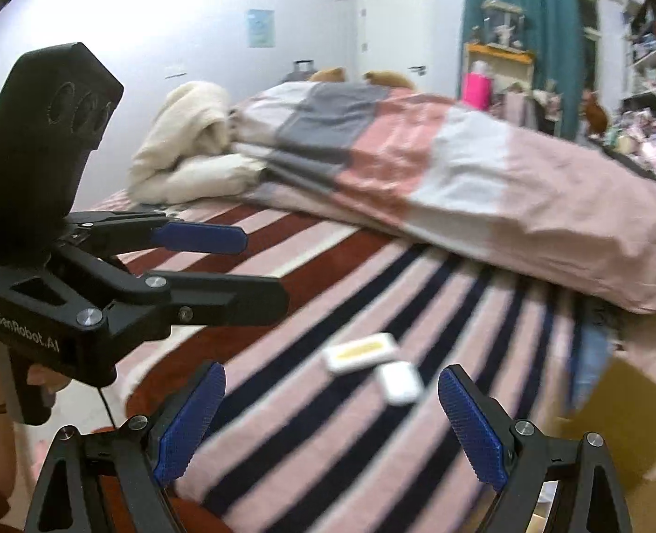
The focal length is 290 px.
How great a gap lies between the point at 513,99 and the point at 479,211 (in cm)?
220.7

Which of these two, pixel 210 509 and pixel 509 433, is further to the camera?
pixel 210 509

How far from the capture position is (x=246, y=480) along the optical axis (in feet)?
0.684

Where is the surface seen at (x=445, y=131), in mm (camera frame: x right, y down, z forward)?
(238, -282, 510)

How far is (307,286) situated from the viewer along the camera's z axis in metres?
0.432

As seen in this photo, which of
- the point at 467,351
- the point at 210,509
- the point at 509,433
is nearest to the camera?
the point at 509,433

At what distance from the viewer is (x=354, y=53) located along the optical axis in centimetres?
265.4

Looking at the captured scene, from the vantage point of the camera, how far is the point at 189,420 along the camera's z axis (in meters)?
0.076

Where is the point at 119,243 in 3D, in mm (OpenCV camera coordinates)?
(-122, -16, 135)

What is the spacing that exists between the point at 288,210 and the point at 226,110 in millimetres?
366

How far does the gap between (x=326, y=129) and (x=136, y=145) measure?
5.931 ft

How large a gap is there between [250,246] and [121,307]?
0.453 m

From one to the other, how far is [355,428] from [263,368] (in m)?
0.127

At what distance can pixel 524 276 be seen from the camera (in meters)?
0.454

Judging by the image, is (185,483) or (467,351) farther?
(467,351)

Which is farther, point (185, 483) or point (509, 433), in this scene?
point (185, 483)

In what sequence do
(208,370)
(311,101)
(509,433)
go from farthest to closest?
(311,101)
(208,370)
(509,433)

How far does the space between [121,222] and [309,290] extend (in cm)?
31.1

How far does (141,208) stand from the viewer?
2.237 ft

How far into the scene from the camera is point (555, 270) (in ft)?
1.178

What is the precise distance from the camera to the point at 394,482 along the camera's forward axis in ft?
0.681

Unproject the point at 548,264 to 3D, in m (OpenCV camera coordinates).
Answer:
(0.357, -0.011, 0.365)

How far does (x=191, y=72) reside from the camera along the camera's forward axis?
1.647m
